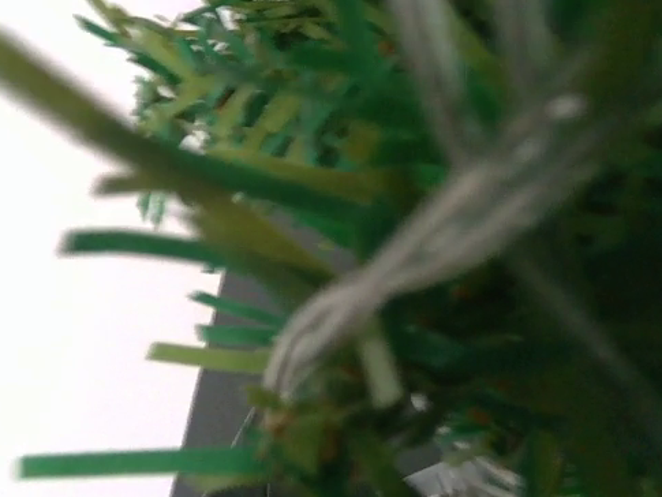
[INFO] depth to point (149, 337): 0.53 metres
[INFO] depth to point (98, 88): 0.48 metres
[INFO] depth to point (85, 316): 0.49 metres
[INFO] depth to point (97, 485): 0.51 metres
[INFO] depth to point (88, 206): 0.48 metres
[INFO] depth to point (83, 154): 0.47 metres
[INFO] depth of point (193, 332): 0.56 metres
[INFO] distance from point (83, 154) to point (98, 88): 0.06 metres
